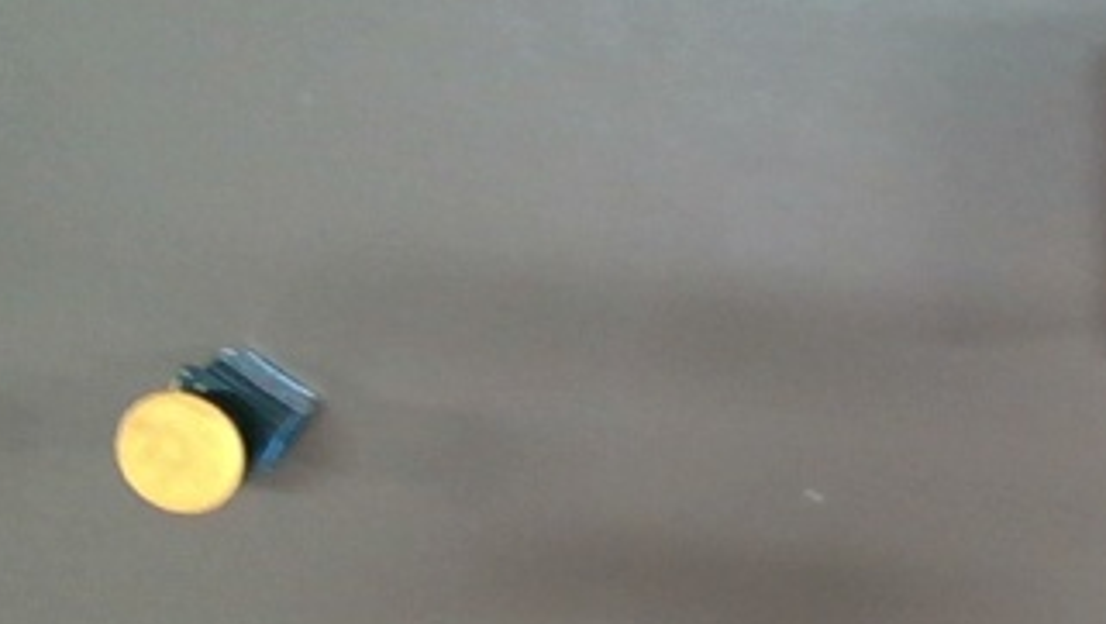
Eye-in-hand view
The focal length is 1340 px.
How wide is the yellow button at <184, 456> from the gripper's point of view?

4.0 cm

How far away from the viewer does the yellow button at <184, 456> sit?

41.7 cm

